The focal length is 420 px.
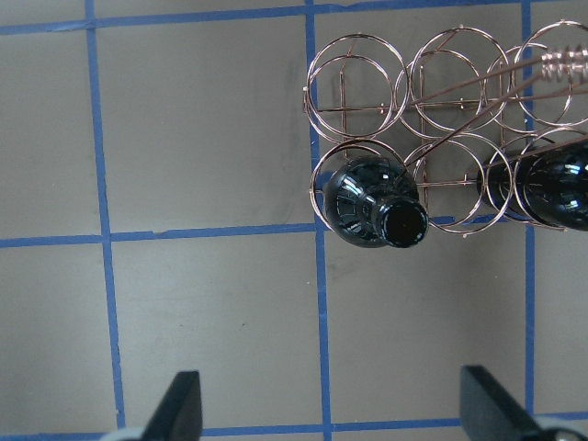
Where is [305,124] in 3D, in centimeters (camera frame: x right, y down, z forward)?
(0.7, -10.5, 47.7)

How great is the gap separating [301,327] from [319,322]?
21 millimetres

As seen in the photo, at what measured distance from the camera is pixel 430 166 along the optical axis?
1.566 feet

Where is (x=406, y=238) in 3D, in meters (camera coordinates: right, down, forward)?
(0.058, 0.011, 0.230)

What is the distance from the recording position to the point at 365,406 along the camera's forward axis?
1.643 ft

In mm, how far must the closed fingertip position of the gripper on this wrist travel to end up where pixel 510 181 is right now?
287

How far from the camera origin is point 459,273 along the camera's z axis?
48.7 centimetres

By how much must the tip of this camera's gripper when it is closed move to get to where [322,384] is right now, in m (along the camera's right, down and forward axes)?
(0.017, 0.136, 0.340)

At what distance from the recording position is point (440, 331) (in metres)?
0.49

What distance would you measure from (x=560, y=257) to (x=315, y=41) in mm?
370

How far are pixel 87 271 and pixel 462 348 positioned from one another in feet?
1.46

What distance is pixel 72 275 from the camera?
19.40 inches

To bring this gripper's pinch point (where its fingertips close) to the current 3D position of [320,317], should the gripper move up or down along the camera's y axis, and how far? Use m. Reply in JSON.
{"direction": "down", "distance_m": 0.056}

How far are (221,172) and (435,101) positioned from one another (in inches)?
9.94

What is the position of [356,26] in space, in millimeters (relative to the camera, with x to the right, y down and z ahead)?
(62, -211, 468)

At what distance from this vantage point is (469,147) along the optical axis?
1.559 feet

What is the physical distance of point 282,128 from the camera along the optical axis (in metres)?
0.48

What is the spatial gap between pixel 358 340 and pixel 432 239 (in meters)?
0.14

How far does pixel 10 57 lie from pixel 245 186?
0.30m

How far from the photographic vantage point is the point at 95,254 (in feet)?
1.61

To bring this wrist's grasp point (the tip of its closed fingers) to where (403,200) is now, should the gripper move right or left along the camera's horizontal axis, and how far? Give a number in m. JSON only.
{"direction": "right", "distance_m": 0.046}

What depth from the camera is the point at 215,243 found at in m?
0.49
